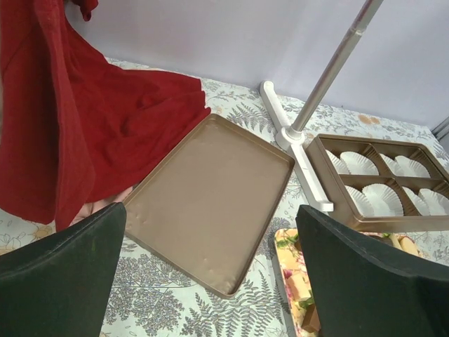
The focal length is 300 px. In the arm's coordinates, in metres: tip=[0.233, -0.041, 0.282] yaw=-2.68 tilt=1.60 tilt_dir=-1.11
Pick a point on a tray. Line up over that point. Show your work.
Tray: at (201, 205)
Going straight down, the gripper lands: below the image
Error right in the image ≈ 0.054 m
Error up in the image ≈ 0.196 m
Image right, in the arm's axes = (cos(yaw), sin(yaw)) = (cos(-2.68), sin(-2.68)) = (-0.895, -0.445)
Image up, in the arm's axes = (-sin(yaw), cos(yaw)) = (0.445, -0.895)
Move = error right · image right + error up · image up = 0.054 · (-0.895, -0.445) + 0.196 · (0.445, -0.895) = (0.039, -0.199) m
Goal = tip + move = (0.233, -0.041) + (0.039, -0.199) = (0.272, -0.240) m
Length of the move = √(0.039² + (-0.199)²) = 0.203 m
Lined up before the move (within 0.02 m)? 0.203 ≥ 0.02, so no
